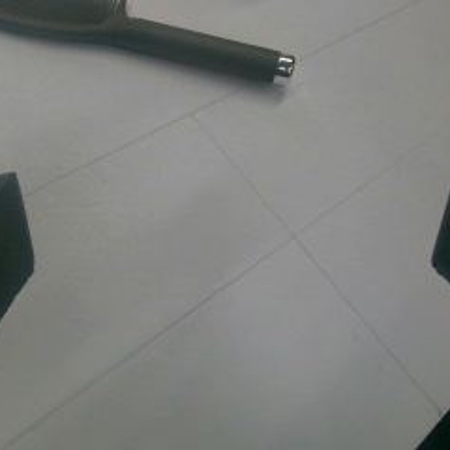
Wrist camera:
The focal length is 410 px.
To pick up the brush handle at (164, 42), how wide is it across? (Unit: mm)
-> 18 mm.
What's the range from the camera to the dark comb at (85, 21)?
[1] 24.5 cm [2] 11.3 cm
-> 1
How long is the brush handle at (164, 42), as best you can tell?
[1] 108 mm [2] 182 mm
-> 1
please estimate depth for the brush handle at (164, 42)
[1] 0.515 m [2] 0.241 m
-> 2
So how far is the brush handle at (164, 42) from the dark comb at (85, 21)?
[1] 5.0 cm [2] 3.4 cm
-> 1
